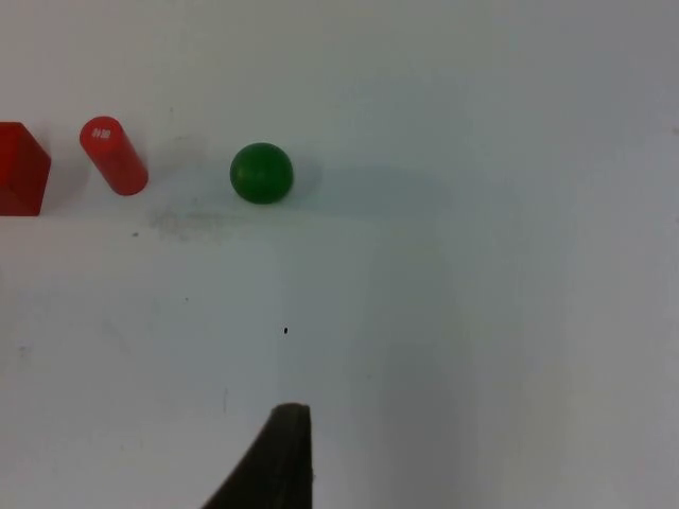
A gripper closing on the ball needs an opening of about 1.7 inches.
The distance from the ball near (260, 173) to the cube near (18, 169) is 6.4 inches.
